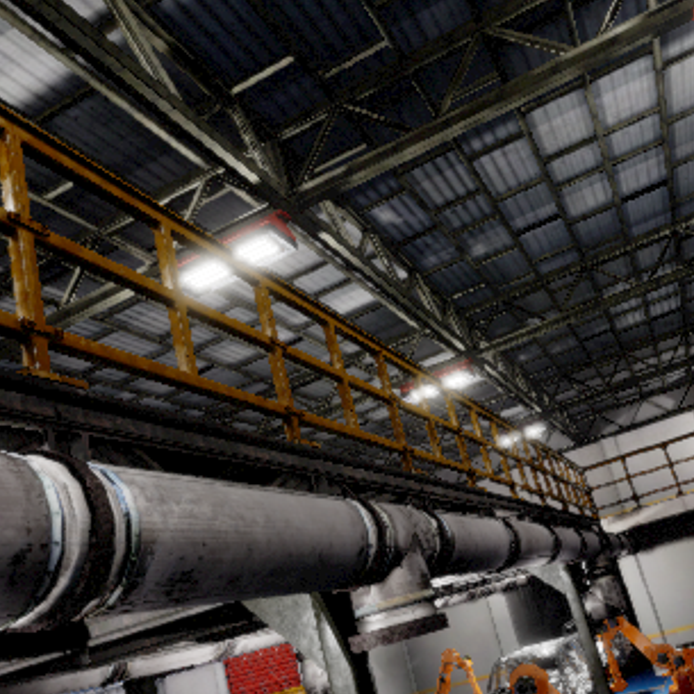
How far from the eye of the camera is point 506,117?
1029 cm

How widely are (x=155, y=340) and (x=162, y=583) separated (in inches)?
472

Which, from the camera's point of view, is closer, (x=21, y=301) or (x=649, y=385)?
(x=21, y=301)

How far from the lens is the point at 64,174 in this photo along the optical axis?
3791 mm

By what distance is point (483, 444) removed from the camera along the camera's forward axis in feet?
30.4

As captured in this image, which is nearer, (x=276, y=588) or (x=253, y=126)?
(x=276, y=588)

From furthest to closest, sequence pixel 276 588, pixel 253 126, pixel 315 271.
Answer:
pixel 315 271 → pixel 253 126 → pixel 276 588

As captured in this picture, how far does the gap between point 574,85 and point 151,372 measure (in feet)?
27.1

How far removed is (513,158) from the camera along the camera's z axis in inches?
442

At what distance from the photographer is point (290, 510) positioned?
123 inches

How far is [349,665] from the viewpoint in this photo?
4120mm

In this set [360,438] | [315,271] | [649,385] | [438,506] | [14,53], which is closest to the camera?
[360,438]

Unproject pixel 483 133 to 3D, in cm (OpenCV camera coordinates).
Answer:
(199, -298, 1052)

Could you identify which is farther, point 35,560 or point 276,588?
point 276,588

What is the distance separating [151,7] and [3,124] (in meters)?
4.77

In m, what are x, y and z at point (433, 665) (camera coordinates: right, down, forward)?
(2.67, 9.71, 21.10)

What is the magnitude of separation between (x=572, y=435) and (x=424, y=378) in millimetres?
19858

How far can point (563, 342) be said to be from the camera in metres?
19.7

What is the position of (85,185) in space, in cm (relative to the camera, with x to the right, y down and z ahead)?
(-129, -79, 390)

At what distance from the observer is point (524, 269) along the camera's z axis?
1492 centimetres

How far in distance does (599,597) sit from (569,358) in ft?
35.0

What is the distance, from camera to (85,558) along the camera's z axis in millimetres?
2081

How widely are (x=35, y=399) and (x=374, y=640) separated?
2.20m
